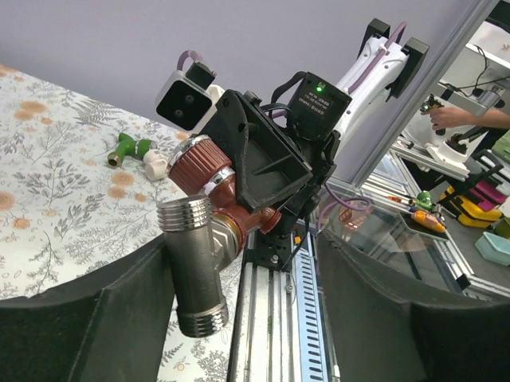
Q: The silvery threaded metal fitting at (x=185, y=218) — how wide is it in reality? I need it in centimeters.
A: 1.6 centimeters.
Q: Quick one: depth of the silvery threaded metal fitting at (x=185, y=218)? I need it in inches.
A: 4.3 inches.
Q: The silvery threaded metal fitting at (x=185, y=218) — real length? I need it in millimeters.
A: 49 millimeters.
